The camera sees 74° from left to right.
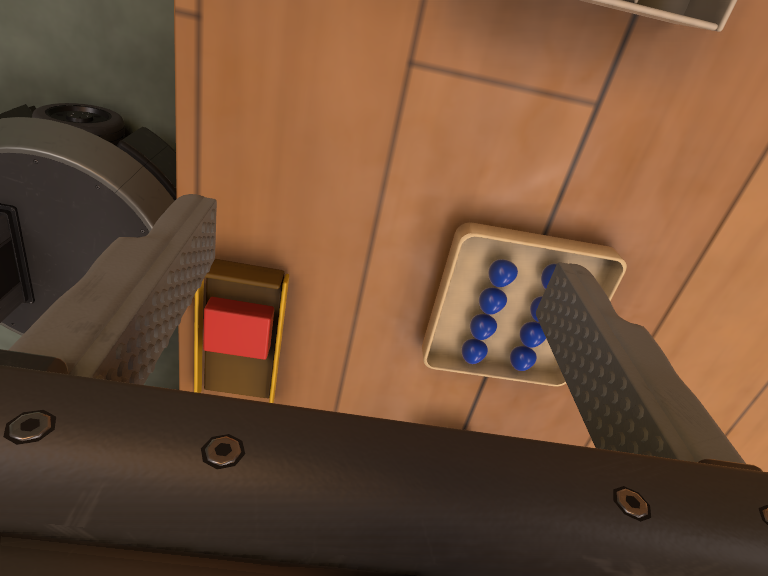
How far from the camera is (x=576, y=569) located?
5.4 centimetres

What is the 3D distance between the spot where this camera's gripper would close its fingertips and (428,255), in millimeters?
217

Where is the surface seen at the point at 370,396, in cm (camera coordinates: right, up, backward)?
(-1.2, -9.4, -44.0)

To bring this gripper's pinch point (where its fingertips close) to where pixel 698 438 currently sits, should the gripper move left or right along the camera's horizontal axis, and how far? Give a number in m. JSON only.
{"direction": "right", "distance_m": 0.058}

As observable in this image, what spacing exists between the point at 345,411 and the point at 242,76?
283 millimetres

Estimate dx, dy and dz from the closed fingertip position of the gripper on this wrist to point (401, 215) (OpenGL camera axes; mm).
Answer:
(11, 42, -197)

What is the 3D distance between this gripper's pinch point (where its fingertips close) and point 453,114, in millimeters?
194

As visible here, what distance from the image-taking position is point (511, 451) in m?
0.067

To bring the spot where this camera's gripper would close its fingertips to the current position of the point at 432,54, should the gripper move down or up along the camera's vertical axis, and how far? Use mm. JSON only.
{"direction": "up", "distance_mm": 128}

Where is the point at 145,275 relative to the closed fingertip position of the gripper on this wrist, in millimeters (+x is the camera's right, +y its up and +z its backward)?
(-50, -6, 48)

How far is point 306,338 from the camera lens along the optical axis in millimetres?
406

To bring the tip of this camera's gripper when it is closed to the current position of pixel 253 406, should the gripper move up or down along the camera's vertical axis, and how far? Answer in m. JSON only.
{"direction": "down", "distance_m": 0.024}

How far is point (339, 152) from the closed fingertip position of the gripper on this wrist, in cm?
19.3

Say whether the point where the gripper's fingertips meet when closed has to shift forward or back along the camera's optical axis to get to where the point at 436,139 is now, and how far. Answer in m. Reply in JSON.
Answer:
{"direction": "forward", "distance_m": 0.169}

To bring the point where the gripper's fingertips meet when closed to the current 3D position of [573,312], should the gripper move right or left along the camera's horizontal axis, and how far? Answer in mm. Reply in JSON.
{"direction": "right", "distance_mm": 50}

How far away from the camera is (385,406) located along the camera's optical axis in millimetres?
447

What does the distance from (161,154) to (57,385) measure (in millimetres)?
1152

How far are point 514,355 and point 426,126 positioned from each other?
0.189m

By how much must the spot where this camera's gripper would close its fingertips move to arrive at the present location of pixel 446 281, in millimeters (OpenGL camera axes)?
(43, -4, -201)

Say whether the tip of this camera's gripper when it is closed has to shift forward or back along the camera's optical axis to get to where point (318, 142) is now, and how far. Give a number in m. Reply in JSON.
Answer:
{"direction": "forward", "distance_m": 0.170}
